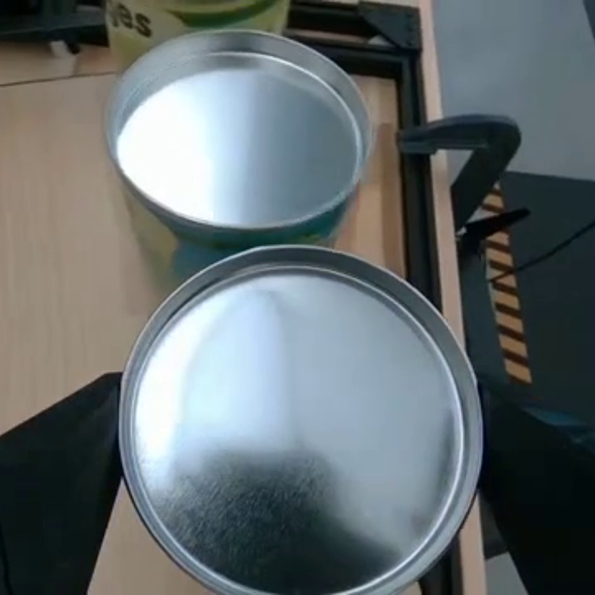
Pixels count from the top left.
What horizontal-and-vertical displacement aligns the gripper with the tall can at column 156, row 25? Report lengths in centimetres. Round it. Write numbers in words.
Left by four centimetres / up by eight centimetres
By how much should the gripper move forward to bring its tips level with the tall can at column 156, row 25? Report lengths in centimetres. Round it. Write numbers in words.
Nine centimetres
